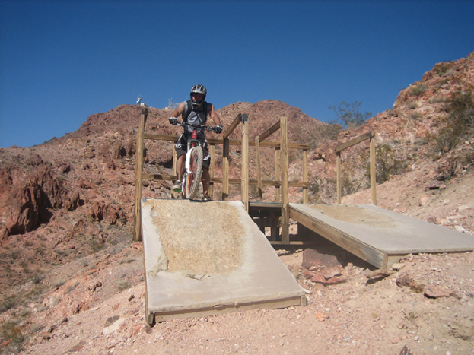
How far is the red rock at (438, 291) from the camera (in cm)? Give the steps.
Edge pixels: (424, 287), (453, 293)
Physical size ≈ 25.4 cm
Size in pixels = √((453 - 424)² + (293 - 287)²) = 30 px
Focal length ≈ 330 px
Distance = focal length × physical size / size in pixels = 330 × 25.4 / 30 = 279.4 cm
